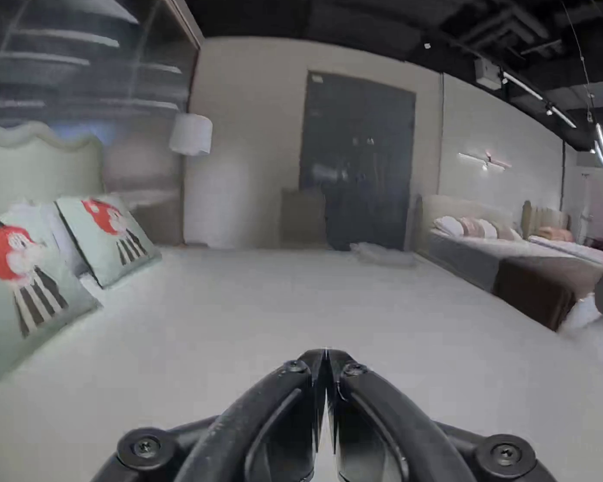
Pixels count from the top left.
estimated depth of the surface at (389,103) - 2.70 m
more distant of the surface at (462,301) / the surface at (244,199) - the surface at (244,199)
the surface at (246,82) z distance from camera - 2.50 m
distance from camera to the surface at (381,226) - 3.03 m
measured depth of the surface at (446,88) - 2.66 m
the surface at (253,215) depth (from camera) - 2.81 m
